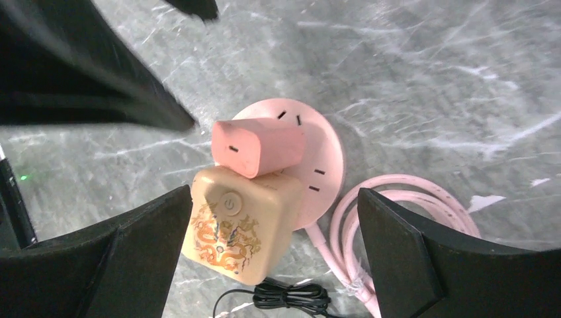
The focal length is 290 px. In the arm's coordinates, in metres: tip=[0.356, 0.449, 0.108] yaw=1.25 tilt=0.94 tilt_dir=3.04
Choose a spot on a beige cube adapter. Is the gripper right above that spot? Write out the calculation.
Beige cube adapter: at (244, 215)
Where the gripper would land: (281, 191)
Gap right in the picture ~ -0.018 m
Gap up in the picture ~ -0.012 m
Picture right, in the arm's axes = (cos(yaw), sin(yaw)) = (cos(1.25), sin(1.25)) = (0.315, 0.949)
Picture up, in the arm's axes = (-sin(yaw), cos(yaw)) = (-0.949, 0.315)
Move = gap right * picture right + gap up * picture up = -0.018 * (0.315, 0.949) + (-0.012) * (-0.949, 0.315) = (0.006, -0.021) m
Goal = tip + move = (0.356, 0.449) + (0.006, -0.021) = (0.362, 0.428) m
Distance to move = sqrt(0.006**2 + (-0.021)**2) = 0.022 m
Lined up (within 0.02 m)? 0.022 >= 0.02, so no
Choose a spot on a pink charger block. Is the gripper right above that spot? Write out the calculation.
Pink charger block: at (258, 147)
Where the gripper would land: (281, 191)
Gap right in the picture ~ -0.010 m
Gap up in the picture ~ 0.025 m
Picture right, in the arm's axes = (cos(yaw), sin(yaw)) = (cos(1.25), sin(1.25)) = (0.315, 0.949)
Picture up, in the arm's axes = (-sin(yaw), cos(yaw)) = (-0.949, 0.315)
Move = gap right * picture right + gap up * picture up = -0.010 * (0.315, 0.949) + 0.025 * (-0.949, 0.315) = (-0.027, -0.002) m
Goal = tip + move = (0.356, 0.449) + (-0.027, -0.002) = (0.329, 0.447) m
Distance to move = sqrt((-0.027)**2 + (-0.002)**2) = 0.027 m
Lined up (within 0.02 m)? 0.027 >= 0.02, so no
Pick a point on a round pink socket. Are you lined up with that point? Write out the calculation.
Round pink socket: at (320, 169)
Where the gripper would land: (281, 191)
Gap right in the picture ~ 0.013 m
Gap up in the picture ~ 0.012 m
Picture right, in the arm's axes = (cos(yaw), sin(yaw)) = (cos(1.25), sin(1.25)) = (0.315, 0.949)
Picture up, in the arm's axes = (-sin(yaw), cos(yaw)) = (-0.949, 0.315)
Move = gap right * picture right + gap up * picture up = 0.013 * (0.315, 0.949) + 0.012 * (-0.949, 0.315) = (-0.007, 0.016) m
Goal = tip + move = (0.356, 0.449) + (-0.007, 0.016) = (0.349, 0.465) m
Distance to move = sqrt((-0.007)**2 + 0.016**2) = 0.017 m
Lined up (within 0.02 m)? 0.017 < 0.02, so yes
